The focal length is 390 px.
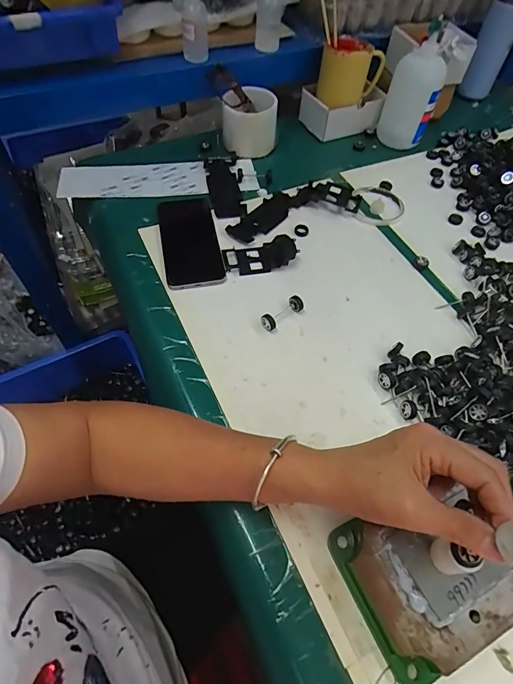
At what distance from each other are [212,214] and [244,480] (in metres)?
0.396

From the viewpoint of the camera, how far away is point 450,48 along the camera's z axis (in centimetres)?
63.1

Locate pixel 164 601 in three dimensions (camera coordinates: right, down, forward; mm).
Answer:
(-120, 339, 511)

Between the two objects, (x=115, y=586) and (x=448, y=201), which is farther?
(x=448, y=201)

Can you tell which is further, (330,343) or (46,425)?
(330,343)

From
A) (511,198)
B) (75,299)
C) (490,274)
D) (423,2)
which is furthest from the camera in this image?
(75,299)

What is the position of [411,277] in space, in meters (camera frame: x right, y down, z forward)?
(0.204, -0.085, 0.515)

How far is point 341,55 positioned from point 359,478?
0.633 metres

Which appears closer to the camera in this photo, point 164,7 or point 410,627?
point 410,627

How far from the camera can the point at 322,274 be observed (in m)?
0.507

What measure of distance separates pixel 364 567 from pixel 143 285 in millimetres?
391

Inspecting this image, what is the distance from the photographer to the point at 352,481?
26.6 cm

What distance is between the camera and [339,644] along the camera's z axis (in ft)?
0.987

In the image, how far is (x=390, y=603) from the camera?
0.958 feet

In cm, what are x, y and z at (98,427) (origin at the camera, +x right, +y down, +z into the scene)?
(-12.5, 6.7, 31.0)

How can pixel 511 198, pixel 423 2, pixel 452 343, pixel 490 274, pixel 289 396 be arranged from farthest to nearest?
pixel 423 2 → pixel 511 198 → pixel 490 274 → pixel 452 343 → pixel 289 396

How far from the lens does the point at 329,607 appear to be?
31.4 cm

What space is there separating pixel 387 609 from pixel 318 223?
0.459 m

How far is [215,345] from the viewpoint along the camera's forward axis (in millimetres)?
438

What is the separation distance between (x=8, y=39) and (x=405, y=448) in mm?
670

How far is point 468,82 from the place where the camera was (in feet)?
2.465

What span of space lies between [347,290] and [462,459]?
0.287 m

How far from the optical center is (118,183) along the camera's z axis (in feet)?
1.950
